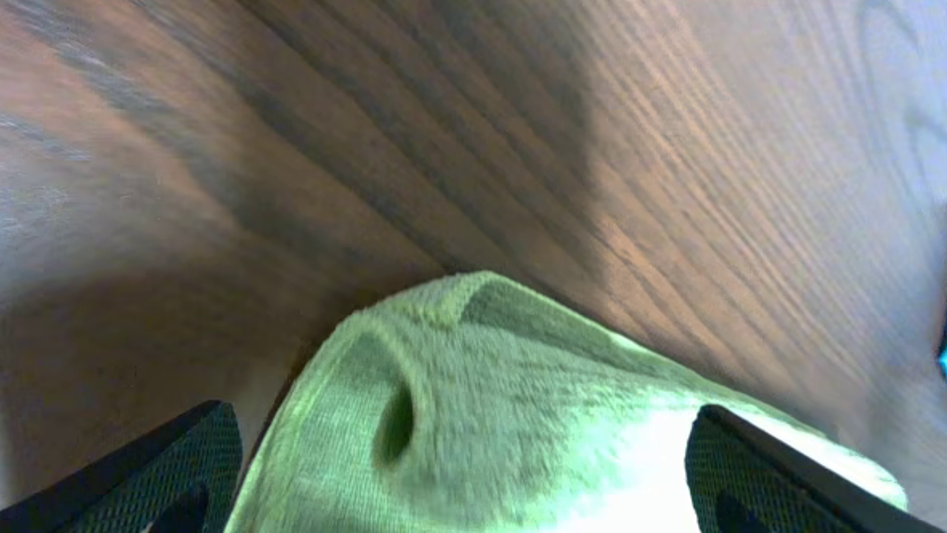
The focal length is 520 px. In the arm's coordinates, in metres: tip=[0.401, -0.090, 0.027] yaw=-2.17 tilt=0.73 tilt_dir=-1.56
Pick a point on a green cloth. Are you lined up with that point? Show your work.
Green cloth: at (480, 415)
Where the gripper would land if lowered vertically: (370, 381)
Error right in the picture: about 0.032 m
Error up in the picture: about -0.015 m
Picture right, in the arm's axes = (cos(yaw), sin(yaw)) = (cos(-2.17), sin(-2.17)) = (-0.564, -0.826)
Picture up, in the arm's axes = (-sin(yaw), cos(yaw)) = (0.826, -0.564)
Move = error right * picture right + error up * picture up = 0.032 * (-0.564, -0.826) + (-0.015) * (0.826, -0.564) = (-0.030, -0.018) m
Target = tip + move = (0.401, -0.090) + (-0.030, -0.018) = (0.371, -0.108) m
Length of the move = sqrt((-0.030)^2 + (-0.018)^2) = 0.035 m
Lined up (within 0.02 m)? 0.035 >= 0.02, so no
